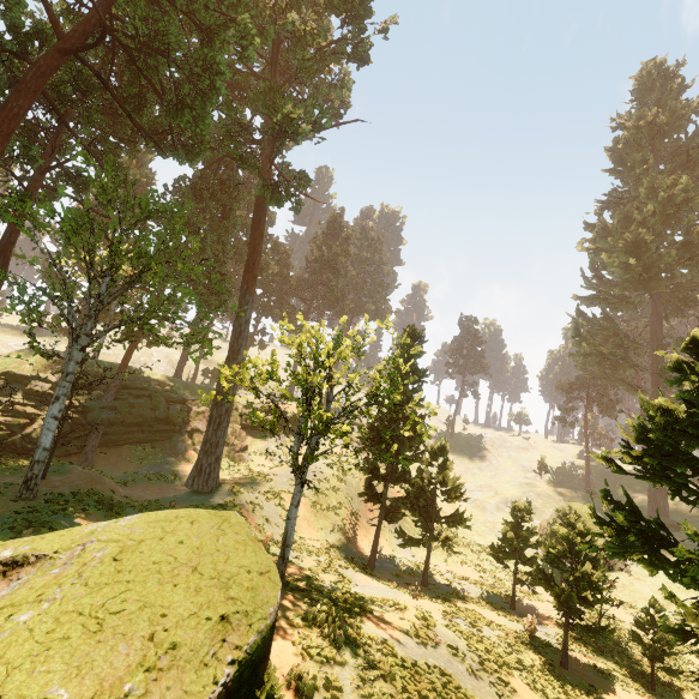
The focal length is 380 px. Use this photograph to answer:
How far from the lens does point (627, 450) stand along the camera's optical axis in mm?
11855

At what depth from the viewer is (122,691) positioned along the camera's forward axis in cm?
379

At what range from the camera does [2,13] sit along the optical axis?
626 inches

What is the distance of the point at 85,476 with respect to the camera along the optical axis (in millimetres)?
22630

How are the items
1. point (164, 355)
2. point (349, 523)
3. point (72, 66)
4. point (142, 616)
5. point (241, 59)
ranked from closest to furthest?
point (142, 616) → point (241, 59) → point (72, 66) → point (349, 523) → point (164, 355)

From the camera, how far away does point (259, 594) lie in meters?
5.54

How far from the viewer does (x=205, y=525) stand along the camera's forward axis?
7086 millimetres

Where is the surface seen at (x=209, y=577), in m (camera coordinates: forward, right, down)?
(5.54, -2.02, 3.25)

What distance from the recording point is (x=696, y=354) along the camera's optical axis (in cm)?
1121

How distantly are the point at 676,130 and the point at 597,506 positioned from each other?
2143 inches

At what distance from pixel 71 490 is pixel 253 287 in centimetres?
1617

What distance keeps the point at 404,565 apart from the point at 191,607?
2597 cm

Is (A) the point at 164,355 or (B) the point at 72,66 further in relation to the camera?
(A) the point at 164,355

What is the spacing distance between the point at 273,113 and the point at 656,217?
52.1 m

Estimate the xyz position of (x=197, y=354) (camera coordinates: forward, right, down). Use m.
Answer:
(72.74, -29.34, 0.79)

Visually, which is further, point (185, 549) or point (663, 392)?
point (663, 392)

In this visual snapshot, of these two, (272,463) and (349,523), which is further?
(272,463)

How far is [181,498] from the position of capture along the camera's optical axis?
24368mm

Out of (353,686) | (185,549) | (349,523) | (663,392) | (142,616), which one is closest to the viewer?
(142,616)

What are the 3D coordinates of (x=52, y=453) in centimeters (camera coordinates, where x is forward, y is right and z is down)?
(2108, -1660, 577)

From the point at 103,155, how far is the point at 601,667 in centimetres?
4184

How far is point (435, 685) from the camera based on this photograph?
38.9 ft

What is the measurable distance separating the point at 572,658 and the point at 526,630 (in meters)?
2.24
